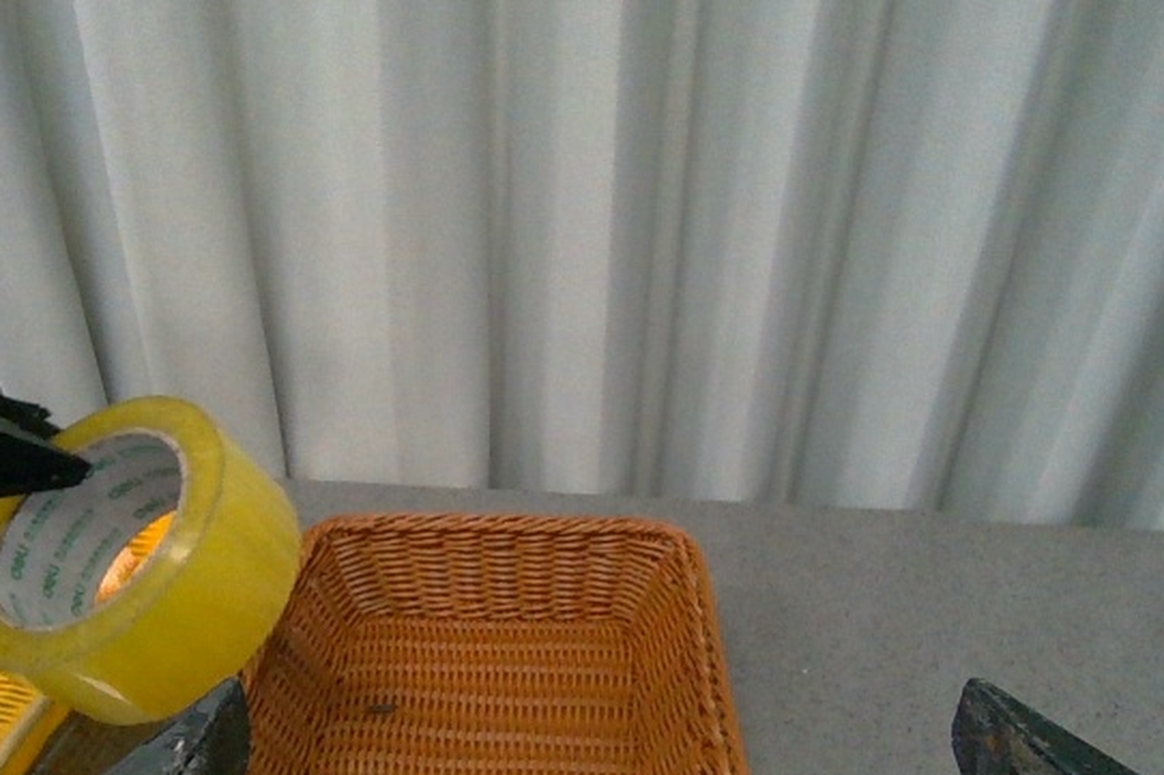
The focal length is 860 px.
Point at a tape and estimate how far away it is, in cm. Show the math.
Position in the image: (129, 657)
Edge pixels: (26, 677), (243, 453)
Size in pixels = √((243 − 26)² + (677 − 453)²) = 312 px
Real size ≈ 9.6 cm
Depth = focal length × real size / size in pixels = 860 × 9.6 / 312 = 26.5 cm
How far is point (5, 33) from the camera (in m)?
0.560
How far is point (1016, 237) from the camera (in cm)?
60.8
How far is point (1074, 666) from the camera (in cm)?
52.2
